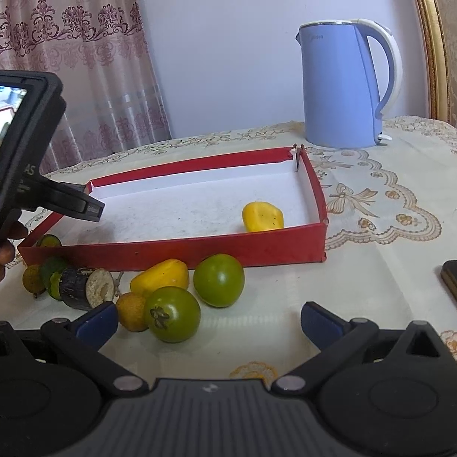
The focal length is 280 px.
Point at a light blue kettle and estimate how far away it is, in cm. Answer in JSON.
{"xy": [345, 106], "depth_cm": 38.5}
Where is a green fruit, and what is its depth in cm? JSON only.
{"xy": [171, 311], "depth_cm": 15.0}
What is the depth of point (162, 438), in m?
0.040
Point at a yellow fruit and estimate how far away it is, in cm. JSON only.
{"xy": [169, 272], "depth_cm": 19.1}
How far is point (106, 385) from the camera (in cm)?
5.5
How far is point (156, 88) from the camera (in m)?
1.268
